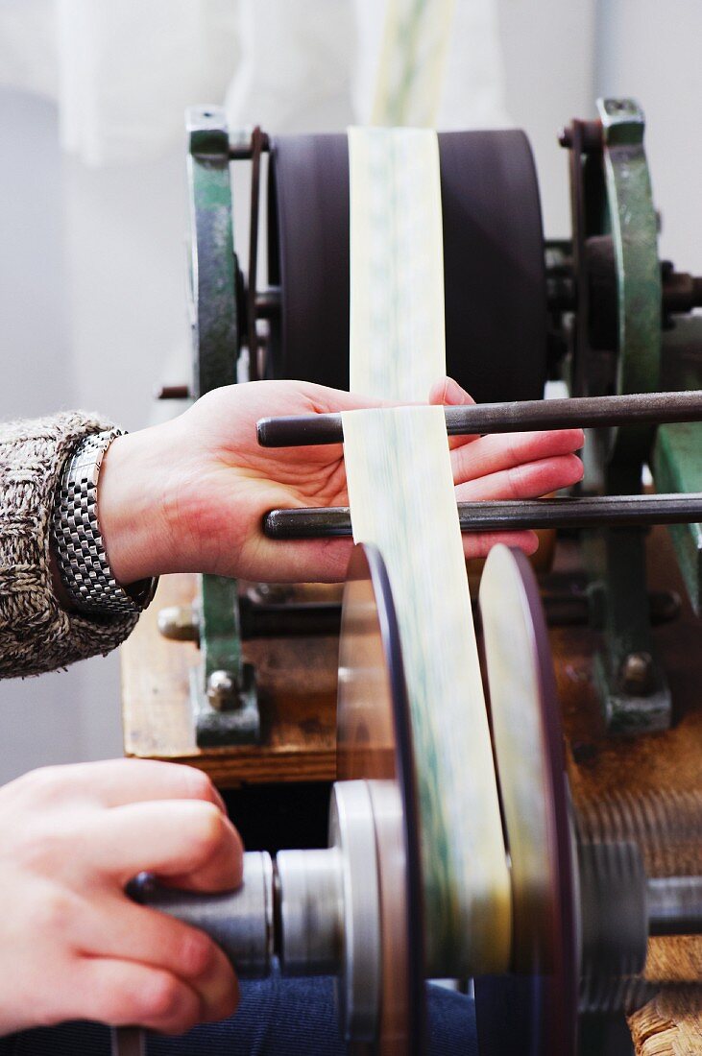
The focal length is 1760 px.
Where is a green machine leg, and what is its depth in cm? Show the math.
Location: (213, 371)
Edges: (208, 107), (224, 740)
Size in the image = √((224 - 208)² + (740 - 107)²) = 633 px
Physical size ≈ 48.7 cm
Distance = focal length · physical size / size in the image = 1760 · 48.7 / 633 = 135.4 cm
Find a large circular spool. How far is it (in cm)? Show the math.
Location: (470, 261)
Edges: (269, 240), (544, 282)
Size in the image = √((544 - 269)² + (282 - 240)²) = 278 px
Physical size ≈ 21.2 cm
Distance = focal length · physical size / size in the image = 1760 · 21.2 / 278 = 134.2 cm
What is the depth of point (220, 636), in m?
1.40
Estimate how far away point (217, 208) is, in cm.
135.1
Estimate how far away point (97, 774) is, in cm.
93.2
